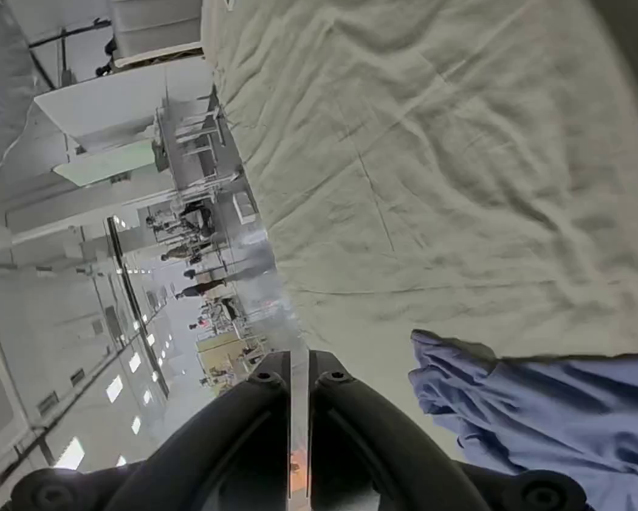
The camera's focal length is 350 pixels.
**Question:** Please give distance of point (16, 336) from point (45, 205).
a) 9.6 ft
b) 19.3 ft
c) 4.8 ft
**Answer:** a

**Question:** What's the distance from my viewpoint to point (126, 403)?
a) 22.1 ft
b) 14.6 ft
**Answer:** a

**Question:** i need the depth for point (26, 107)
a) 3.4 ft
b) 1.6 ft
**Answer:** a

**Question:** What's the z-distance of point (161, 174) from the camera?
a) 38.8 ft
b) 18.5 ft
**Answer:** b

**Question:** Please tell me the depth of point (16, 336) as seen from the camera.
a) 125.5 ft
b) 64.5 ft
c) 33.2 ft
d) 17.0 ft
**Answer:** d

